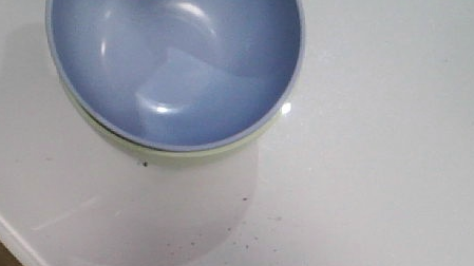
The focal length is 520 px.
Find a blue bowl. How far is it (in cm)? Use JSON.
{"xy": [181, 54], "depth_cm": 32.7}
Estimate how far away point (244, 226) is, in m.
0.31
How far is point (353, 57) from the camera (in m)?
0.36
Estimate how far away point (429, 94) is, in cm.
35.3
